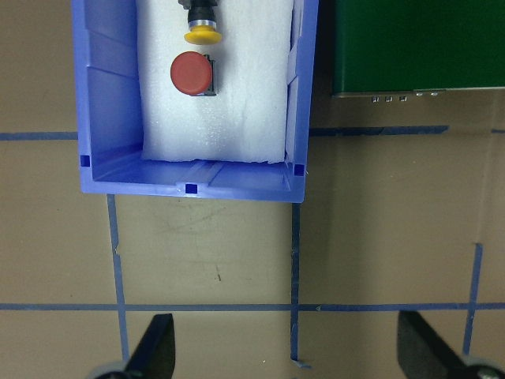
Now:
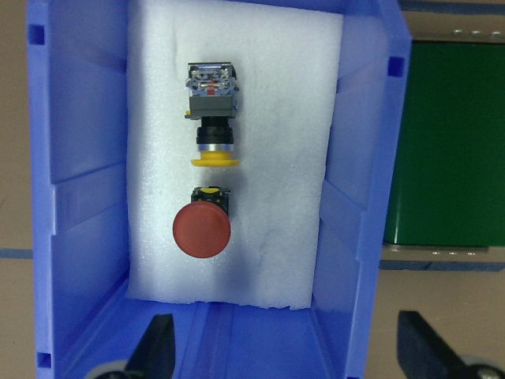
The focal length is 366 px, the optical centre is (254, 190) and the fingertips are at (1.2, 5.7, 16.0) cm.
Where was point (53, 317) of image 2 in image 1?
[90, 130]
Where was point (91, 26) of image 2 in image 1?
out of view
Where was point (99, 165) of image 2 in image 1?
[117, 38]
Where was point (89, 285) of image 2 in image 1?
[113, 129]
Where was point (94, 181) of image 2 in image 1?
[114, 46]
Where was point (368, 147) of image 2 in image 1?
out of view
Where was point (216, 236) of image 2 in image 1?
[201, 76]
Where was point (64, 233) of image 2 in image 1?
[95, 72]
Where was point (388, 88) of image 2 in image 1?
out of view
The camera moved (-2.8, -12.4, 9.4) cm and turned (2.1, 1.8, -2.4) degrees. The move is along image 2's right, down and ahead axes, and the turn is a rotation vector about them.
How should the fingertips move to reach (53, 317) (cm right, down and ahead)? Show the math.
In image 1: (90, 130)
Lens distortion: small
Corrected for the turn = (90, 130) rotated by (-2.1, -1.8, 2.4) degrees = (79, 136)
Disparity in y = 136 - 317 = -181 px
Pixels from centre = 136 - 190 = -54 px
Depth = (focal length · move down - pixels from centre · move ahead) / disparity = (366 · (-12.4) - (-54) · 9.4) / (-181) = (-4538.4 - (-507.6)) / (-181) = -4030.8 / (-181) = 22.3 cm
Right of the camera = (x - centre x) · depth / focal length = (53 - 254) · 22.3 / 366 = -12.2 cm
Down from the camera = (y - centre y) · depth / focal length = (317 - 190) · 22.3 / 366 = 7.7 cm
Offset = (right, down, depth) - fingertips = (-12.2, 7.7, 22.3) - (1.2, 5.7, 16.0) = (-13.4, 2.0, 6.3) cm
Between the fingers? no
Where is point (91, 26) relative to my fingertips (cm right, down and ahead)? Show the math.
In image 1: out of view, so can't triangulate
Depth ≈ 23.6 cm
Right of the camera = (x - centre x) · depth / focal length = (91 - 254) · 23.6 / 366 = -10.5 cm
Down from the camera = (y - centre y) · depth / focal length = (26 - 190) · 23.6 / 366 = -10.6 cm
Offset = (right, down, depth) - fingertips = (-10.5, -10.6, 23.6) - (1.2, 5.7, 16.0) = (-11.7, -16.3, 7.6) cm
Between the fingers? no
